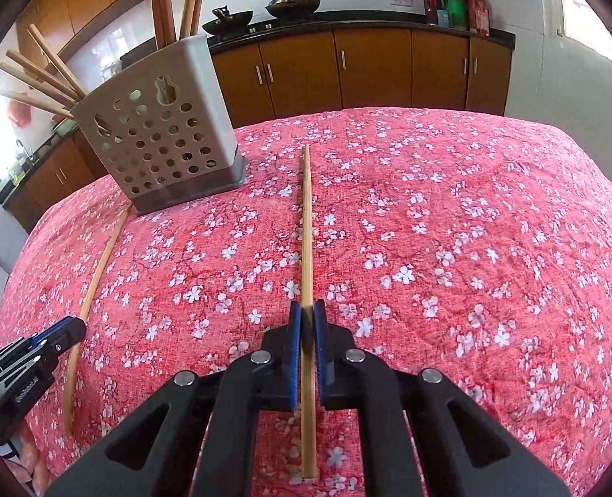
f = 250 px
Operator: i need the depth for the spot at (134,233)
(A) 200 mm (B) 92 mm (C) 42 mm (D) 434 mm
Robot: A
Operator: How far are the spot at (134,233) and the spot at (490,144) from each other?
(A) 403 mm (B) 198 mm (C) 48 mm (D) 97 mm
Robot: A
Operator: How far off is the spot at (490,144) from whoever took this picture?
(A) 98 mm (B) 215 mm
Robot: B
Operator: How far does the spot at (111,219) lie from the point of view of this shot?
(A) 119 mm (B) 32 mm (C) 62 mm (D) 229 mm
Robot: D
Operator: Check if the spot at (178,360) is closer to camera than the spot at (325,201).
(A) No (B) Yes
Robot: B
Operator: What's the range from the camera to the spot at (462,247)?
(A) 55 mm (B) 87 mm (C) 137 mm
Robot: C
